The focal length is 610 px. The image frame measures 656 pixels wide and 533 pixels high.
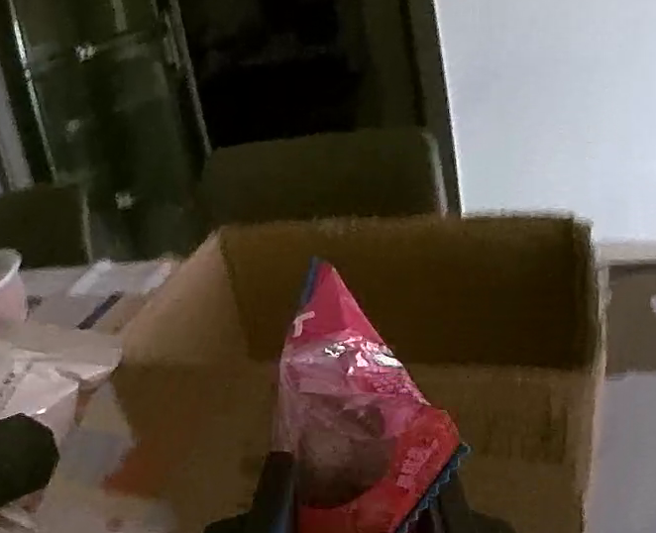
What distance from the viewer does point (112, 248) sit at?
6.853 ft

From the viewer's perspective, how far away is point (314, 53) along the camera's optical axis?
1634 millimetres

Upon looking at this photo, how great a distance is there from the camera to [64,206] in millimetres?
950

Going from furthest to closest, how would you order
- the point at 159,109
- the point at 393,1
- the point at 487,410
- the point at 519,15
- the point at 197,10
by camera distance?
the point at 159,109, the point at 197,10, the point at 393,1, the point at 519,15, the point at 487,410

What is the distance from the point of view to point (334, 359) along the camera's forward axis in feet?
0.415

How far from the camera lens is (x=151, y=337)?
324mm

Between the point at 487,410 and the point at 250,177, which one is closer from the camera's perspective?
the point at 487,410

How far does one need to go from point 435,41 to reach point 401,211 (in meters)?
0.678

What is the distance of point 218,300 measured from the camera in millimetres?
398

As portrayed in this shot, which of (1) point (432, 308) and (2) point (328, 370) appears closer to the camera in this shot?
(2) point (328, 370)

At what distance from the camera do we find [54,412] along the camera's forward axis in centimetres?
13.9

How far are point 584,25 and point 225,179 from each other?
2.825 feet

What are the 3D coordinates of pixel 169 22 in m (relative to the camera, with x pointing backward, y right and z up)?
(-1.608, -0.453, 0.698)

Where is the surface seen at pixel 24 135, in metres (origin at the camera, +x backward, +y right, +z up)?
(-1.968, -1.088, 0.481)

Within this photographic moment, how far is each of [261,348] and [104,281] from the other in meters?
0.463

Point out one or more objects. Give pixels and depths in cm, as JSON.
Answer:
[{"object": "red snack packet", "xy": [359, 465], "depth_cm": 10.2}, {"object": "box", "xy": [527, 405], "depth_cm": 21.5}, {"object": "white packet", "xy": [22, 375], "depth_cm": 13.9}]

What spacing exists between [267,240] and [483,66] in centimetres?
107.9

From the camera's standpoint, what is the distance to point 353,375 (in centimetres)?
12.3
